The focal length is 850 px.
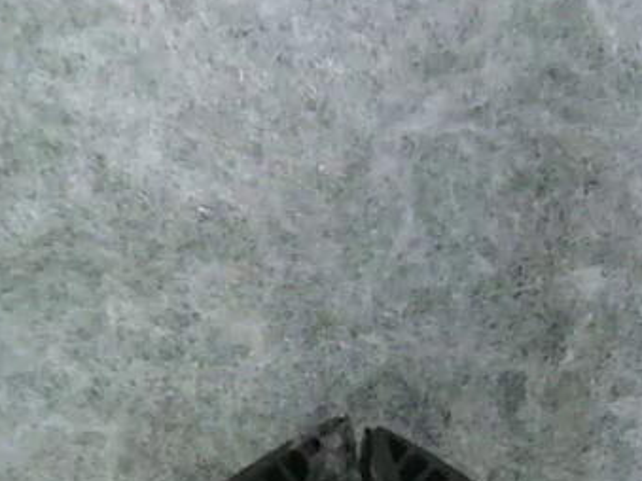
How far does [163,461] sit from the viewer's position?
138 mm

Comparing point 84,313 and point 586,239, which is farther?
point 586,239

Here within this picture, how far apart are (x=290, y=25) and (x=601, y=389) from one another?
0.288 feet

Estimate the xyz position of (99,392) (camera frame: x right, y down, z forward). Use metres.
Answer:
(-0.035, 0.024, 0.138)

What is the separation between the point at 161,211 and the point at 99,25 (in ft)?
0.106

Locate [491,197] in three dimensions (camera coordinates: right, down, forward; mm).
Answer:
(32, -8, 158)

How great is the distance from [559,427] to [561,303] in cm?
2.3

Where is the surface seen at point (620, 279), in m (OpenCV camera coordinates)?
(0.058, 0.007, 0.161)

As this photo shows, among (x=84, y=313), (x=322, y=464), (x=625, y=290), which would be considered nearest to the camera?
(x=322, y=464)

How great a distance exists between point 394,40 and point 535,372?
66 mm

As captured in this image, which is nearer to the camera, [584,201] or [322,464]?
[322,464]

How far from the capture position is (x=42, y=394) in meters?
0.136

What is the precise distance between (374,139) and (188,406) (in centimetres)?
5.7

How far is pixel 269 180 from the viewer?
0.495 feet

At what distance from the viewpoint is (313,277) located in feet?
0.487

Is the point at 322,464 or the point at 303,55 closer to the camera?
the point at 322,464

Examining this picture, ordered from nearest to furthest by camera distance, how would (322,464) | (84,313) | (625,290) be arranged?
(322,464), (84,313), (625,290)

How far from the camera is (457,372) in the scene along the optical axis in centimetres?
15.0

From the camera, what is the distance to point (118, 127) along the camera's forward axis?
0.148 m

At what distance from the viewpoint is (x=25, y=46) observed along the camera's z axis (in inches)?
5.79

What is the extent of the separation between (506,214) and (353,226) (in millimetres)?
30

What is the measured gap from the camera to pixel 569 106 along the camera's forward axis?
0.165m

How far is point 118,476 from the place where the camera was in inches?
5.37
